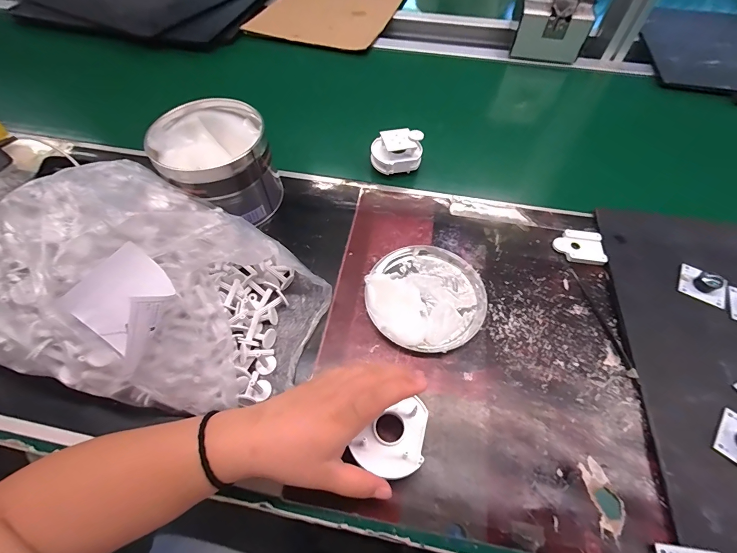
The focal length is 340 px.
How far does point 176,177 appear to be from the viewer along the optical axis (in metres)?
0.363

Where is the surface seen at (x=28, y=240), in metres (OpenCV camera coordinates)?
(-0.285, -0.030, 0.290)

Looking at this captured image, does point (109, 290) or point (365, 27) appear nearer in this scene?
point (109, 290)

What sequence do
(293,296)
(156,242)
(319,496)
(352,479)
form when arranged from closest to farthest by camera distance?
(352,479) → (319,496) → (156,242) → (293,296)

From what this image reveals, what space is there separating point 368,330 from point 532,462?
0.618 feet

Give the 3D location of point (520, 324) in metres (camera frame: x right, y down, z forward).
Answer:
(0.162, 0.052, 0.369)

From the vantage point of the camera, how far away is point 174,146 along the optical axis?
418 millimetres

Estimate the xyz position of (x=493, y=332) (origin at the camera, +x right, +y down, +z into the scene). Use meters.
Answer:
(0.132, 0.059, 0.364)

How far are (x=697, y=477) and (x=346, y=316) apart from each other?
33.5 centimetres

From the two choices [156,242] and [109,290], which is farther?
[156,242]

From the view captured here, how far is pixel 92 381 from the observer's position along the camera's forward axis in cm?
29.9

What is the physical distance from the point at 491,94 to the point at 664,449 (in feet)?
2.363

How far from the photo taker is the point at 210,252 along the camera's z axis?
331 mm

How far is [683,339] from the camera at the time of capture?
13.68 inches

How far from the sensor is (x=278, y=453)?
251 millimetres

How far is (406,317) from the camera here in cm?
36.2

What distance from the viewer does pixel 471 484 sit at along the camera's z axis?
0.291 m

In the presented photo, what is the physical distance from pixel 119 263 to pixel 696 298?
58.0cm

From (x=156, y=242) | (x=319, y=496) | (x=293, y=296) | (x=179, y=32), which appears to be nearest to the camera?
(x=319, y=496)

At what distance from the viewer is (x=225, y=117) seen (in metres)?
0.426

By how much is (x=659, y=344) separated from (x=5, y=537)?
570mm

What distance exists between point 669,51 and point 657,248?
54.8 centimetres

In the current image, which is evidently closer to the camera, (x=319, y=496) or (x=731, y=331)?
(x=319, y=496)
